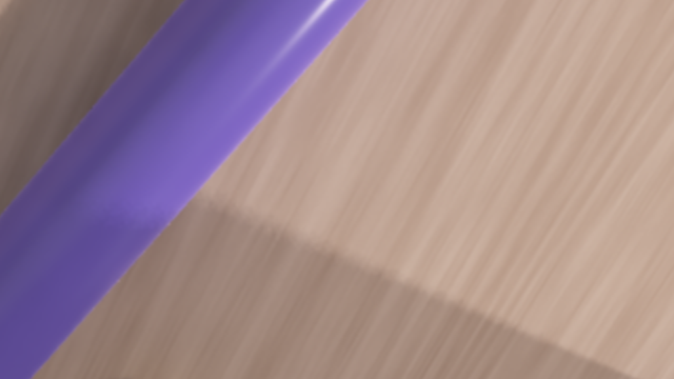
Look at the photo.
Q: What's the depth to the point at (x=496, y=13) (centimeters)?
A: approx. 11.8 cm
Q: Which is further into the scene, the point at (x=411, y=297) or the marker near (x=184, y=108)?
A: the point at (x=411, y=297)
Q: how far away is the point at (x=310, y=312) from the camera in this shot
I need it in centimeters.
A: approx. 12.6 cm
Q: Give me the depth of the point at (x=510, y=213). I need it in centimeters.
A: approx. 13.1 cm
